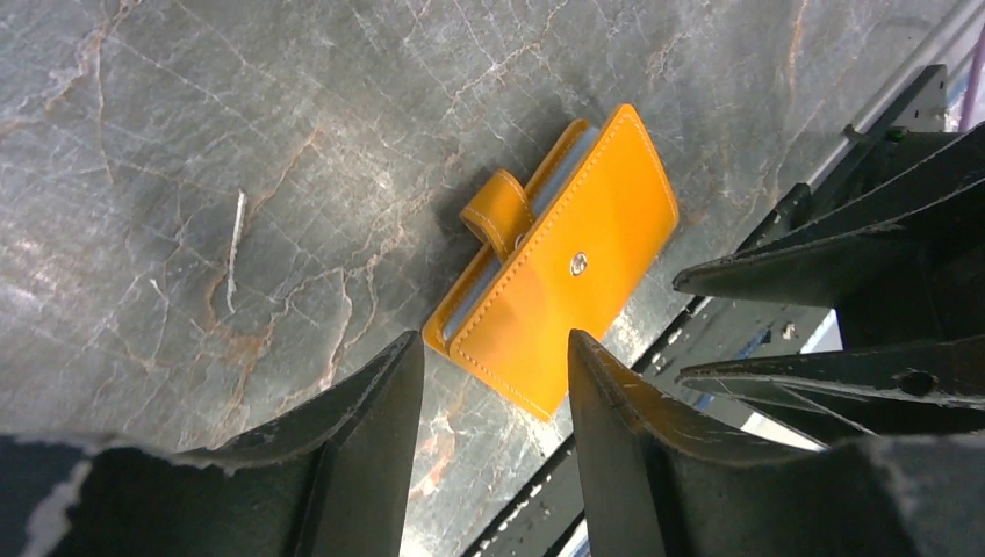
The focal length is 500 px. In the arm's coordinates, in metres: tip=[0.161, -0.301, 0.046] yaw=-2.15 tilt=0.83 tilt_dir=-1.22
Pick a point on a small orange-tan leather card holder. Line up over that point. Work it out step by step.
Small orange-tan leather card holder: at (573, 231)
Going straight down, the gripper lands at: (476, 333)
Gap right in the picture ≈ 0.039 m
Gap up in the picture ≈ 0.029 m
Picture right, in the arm's axes = (cos(yaw), sin(yaw)) = (cos(-2.15), sin(-2.15)) = (-0.547, -0.837)
Picture up, in the arm's axes = (-sin(yaw), cos(yaw)) = (0.837, -0.547)
Move = gap right * picture right + gap up * picture up = 0.039 * (-0.547, -0.837) + 0.029 * (0.837, -0.547) = (0.003, -0.049) m
Goal = tip + move = (0.161, -0.301) + (0.003, -0.049) = (0.164, -0.350) m
Distance to move = sqrt(0.003^2 + (-0.049)^2) = 0.049 m
Lined up before moving (within 0.02 m)? 0.049 >= 0.02, so no
